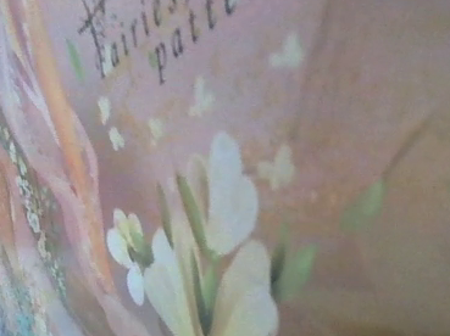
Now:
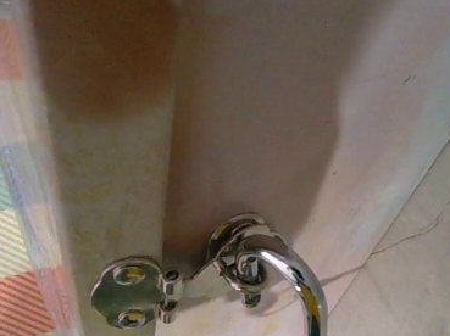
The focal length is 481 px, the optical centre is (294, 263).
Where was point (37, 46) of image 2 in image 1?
moved
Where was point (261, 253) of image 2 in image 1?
moved
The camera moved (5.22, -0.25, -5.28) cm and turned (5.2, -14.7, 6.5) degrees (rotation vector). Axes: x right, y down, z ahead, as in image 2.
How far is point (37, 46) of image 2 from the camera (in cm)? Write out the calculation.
Same point in image 1: it moved, so can't triangulate
Depth: about 4.3 cm
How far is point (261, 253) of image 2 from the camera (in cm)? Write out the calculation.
Same point in image 1: it moved, so can't triangulate
Depth: about 8.0 cm
